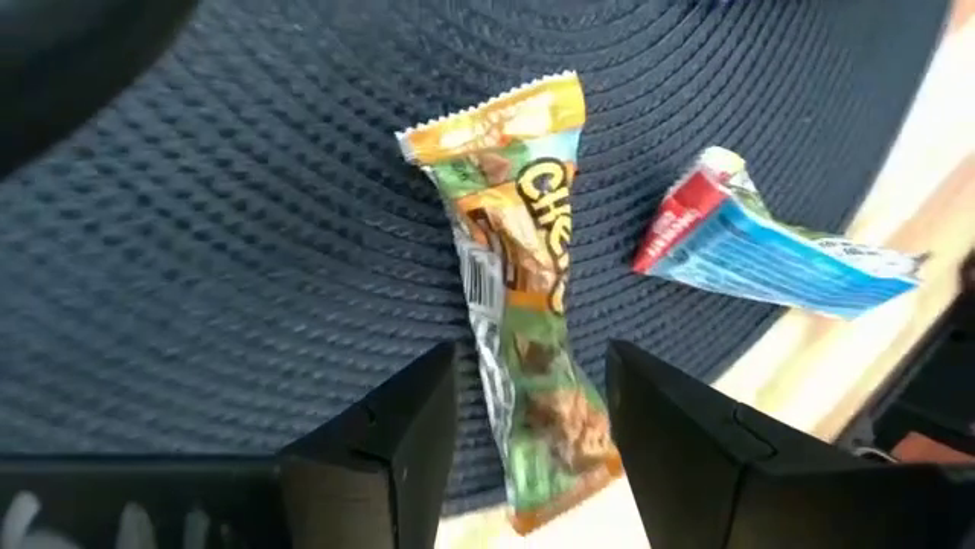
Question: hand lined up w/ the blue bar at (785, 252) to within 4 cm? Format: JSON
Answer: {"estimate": false}

